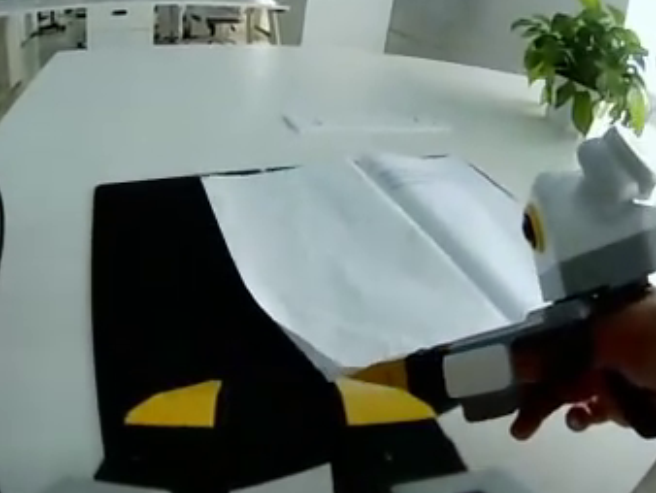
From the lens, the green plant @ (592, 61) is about 71 cm away.
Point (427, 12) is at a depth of 311 cm.
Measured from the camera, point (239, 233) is 35 cm away.
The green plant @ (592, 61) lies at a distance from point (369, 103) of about 54 cm.
